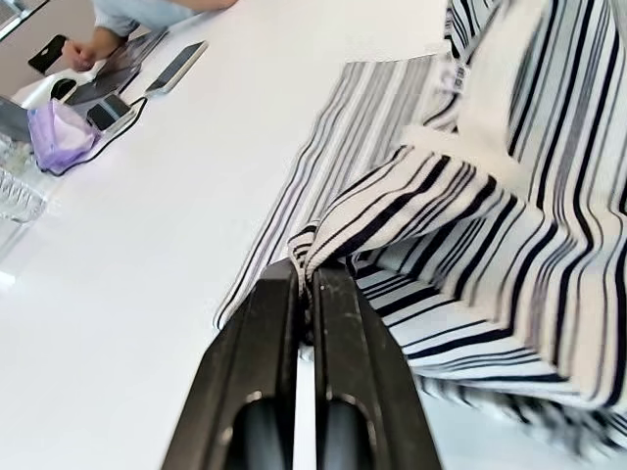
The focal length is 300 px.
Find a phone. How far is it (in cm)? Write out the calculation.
Position in the image: (162, 80)
Opposite edges: (154, 94), (202, 42)
Size in pixels = √((202 - 154)² + (94 - 42)²) = 71 px
Physical size ≈ 15.8 cm
Depth = focal length × physical size / size in pixels = 300 × 15.8 / 71 = 66.8 cm
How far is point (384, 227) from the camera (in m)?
0.087
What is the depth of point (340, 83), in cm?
36.4
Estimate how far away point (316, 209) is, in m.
0.263
